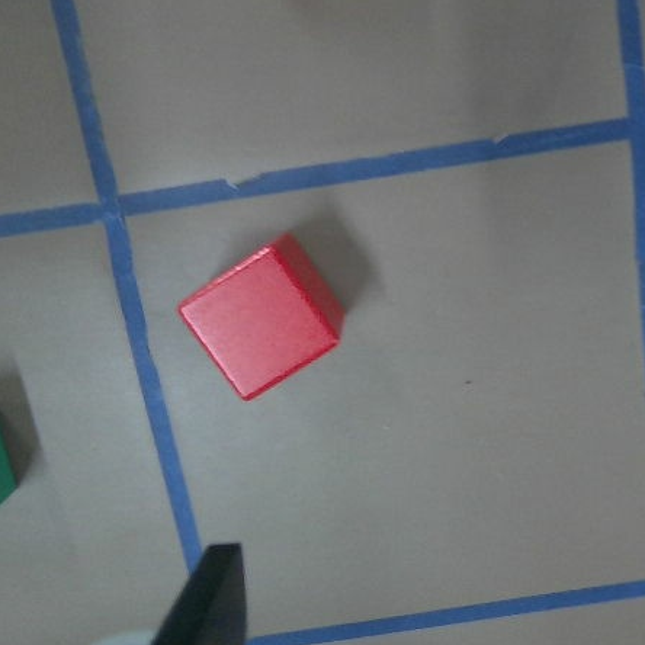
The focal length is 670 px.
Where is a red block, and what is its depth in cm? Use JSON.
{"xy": [268, 317], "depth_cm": 27.2}
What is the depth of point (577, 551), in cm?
35.2
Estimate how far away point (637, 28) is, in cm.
29.6
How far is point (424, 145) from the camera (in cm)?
30.5
